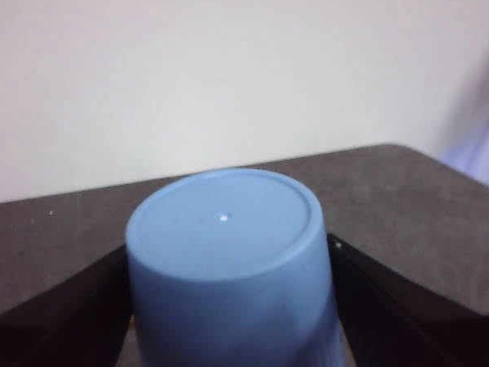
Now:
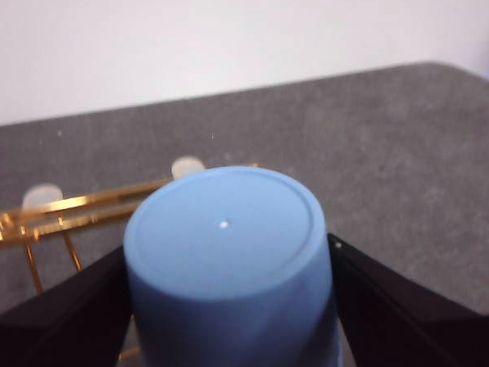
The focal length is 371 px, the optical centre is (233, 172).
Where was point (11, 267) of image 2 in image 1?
hidden
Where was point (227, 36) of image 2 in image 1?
[209, 125]
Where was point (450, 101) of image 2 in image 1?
[408, 183]
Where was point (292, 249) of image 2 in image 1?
moved
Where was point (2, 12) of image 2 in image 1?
[8, 106]
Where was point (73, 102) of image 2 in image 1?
[66, 183]
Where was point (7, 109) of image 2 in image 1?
[3, 190]
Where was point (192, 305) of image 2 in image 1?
moved
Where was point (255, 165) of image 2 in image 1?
hidden
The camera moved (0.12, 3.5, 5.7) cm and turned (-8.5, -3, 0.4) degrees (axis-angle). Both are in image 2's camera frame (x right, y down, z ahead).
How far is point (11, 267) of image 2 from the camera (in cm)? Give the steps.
In image 1: hidden, so can't triangulate
Depth ~ 36.7 cm
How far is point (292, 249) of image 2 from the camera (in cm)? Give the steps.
In image 1: it moved, so can't triangulate
Depth ~ 9.3 cm
